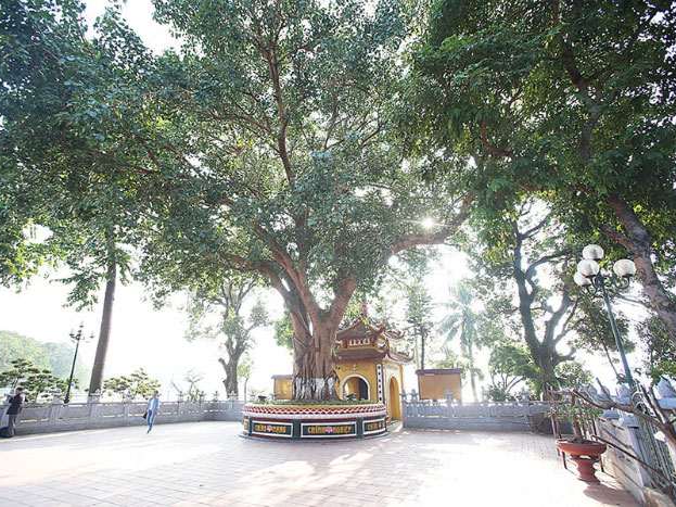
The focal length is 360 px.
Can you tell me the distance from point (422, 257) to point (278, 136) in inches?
310

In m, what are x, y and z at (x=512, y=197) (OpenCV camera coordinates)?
(3.29, -1.06, 6.71)

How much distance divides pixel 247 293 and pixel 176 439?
16.2m

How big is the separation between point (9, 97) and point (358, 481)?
38.9 ft

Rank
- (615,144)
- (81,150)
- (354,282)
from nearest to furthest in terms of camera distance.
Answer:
(615,144) → (81,150) → (354,282)

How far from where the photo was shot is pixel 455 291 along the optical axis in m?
33.0

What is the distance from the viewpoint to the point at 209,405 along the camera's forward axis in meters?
21.4

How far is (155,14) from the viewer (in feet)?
36.5

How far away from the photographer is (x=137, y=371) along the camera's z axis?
21.6 metres

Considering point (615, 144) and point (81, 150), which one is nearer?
point (615, 144)

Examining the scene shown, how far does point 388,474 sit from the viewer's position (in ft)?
22.2

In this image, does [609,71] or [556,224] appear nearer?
[609,71]

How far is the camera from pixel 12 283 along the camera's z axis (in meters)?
15.9

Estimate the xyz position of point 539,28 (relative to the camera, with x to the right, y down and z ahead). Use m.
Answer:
(4.10, -4.55, 7.24)

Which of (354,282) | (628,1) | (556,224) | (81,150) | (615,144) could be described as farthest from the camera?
(556,224)

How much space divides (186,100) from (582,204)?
1065 cm

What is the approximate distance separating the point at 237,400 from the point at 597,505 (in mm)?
20156

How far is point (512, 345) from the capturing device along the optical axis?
20840 mm

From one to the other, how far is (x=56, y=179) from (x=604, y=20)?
13.5 meters

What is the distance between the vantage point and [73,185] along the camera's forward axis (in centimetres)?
1024

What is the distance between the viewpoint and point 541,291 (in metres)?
19.0

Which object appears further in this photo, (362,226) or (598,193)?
(362,226)

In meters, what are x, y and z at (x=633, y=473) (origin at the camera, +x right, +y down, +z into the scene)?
(4.26, 3.19, 5.16)
